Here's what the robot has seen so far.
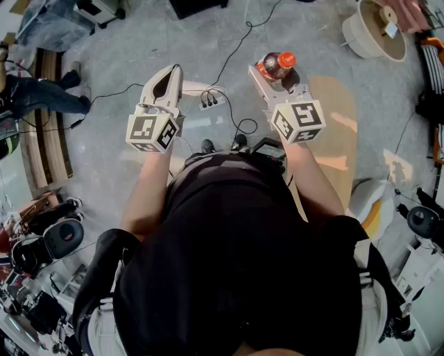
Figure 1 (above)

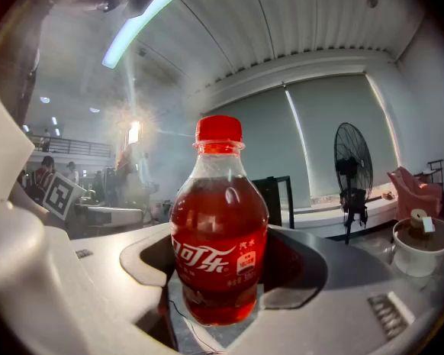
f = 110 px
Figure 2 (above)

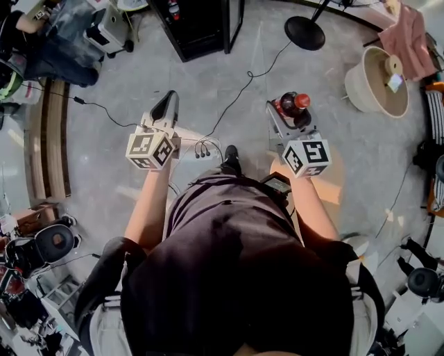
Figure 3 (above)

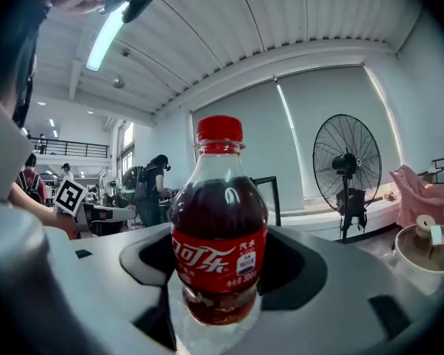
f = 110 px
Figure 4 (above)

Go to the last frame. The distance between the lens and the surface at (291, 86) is 1.3 m.
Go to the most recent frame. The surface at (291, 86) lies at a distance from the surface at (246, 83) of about 0.8 m.
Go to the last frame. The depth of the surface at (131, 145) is 3.9 m.
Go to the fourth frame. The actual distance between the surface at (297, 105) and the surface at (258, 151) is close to 0.9 m.
